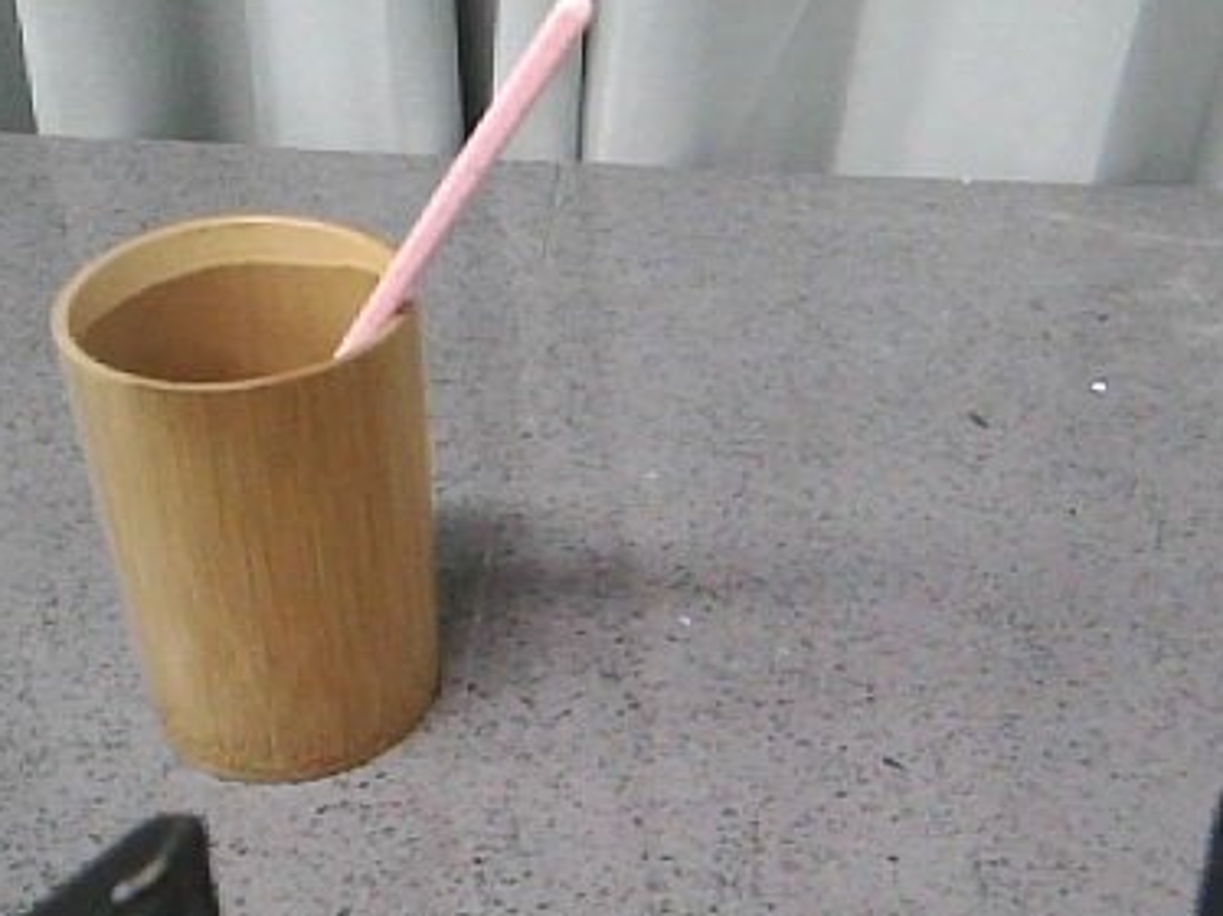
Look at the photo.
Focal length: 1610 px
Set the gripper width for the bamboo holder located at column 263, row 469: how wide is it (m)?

0.078 meters.

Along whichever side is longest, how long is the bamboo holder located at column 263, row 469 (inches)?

5.7 inches.

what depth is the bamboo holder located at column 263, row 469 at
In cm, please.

36.2 centimeters.

